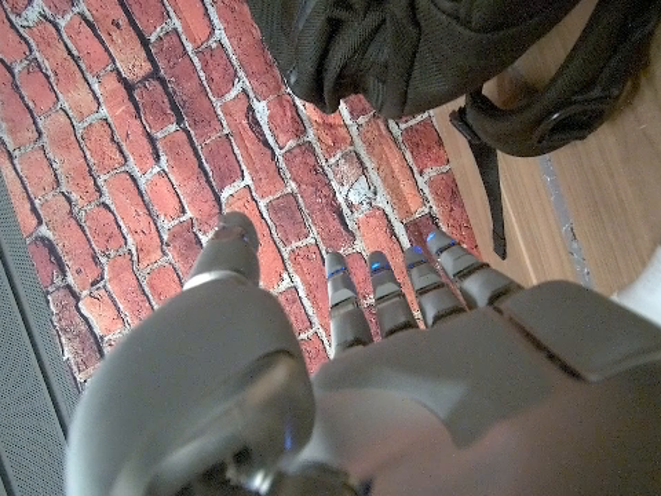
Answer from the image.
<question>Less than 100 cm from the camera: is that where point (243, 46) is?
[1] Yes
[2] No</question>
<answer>[1] Yes</answer>
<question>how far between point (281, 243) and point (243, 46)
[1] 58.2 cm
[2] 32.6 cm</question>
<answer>[2] 32.6 cm</answer>
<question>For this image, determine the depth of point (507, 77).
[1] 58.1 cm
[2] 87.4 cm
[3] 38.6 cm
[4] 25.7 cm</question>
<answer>[4] 25.7 cm</answer>
